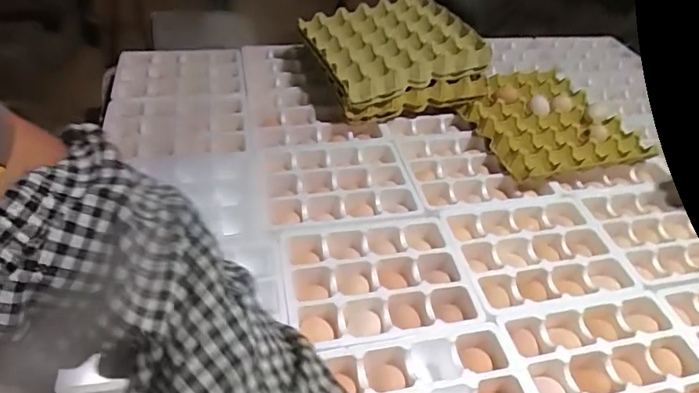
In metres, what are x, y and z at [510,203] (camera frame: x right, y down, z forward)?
(0.251, 0.010, 0.734)

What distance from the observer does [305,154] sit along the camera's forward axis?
0.787m

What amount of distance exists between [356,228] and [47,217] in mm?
496

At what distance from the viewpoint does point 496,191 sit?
78.7cm

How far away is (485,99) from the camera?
0.884 m

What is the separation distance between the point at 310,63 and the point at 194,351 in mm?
784

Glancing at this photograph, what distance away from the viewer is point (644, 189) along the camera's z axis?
791 millimetres

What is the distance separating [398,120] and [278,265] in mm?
378

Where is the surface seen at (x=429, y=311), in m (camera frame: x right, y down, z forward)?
(0.102, 0.145, 0.597)

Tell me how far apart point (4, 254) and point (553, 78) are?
38.76 inches

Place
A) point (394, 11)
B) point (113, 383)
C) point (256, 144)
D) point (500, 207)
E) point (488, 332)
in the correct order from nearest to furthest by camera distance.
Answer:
point (113, 383)
point (488, 332)
point (500, 207)
point (256, 144)
point (394, 11)

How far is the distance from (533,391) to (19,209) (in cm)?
51.3

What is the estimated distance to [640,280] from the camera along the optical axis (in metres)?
0.651

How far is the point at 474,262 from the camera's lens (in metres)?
0.675

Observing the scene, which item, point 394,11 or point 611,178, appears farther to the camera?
point 394,11

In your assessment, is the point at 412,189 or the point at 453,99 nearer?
the point at 412,189

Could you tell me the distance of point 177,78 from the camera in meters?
0.954

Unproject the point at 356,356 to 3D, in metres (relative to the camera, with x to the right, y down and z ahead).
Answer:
(0.008, 0.183, 0.538)

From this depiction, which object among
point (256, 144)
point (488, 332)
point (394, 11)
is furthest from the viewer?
point (394, 11)

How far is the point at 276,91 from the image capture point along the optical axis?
93.1 cm

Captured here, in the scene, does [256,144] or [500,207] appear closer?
[500,207]

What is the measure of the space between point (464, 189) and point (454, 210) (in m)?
0.061

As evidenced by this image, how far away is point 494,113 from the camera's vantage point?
852mm
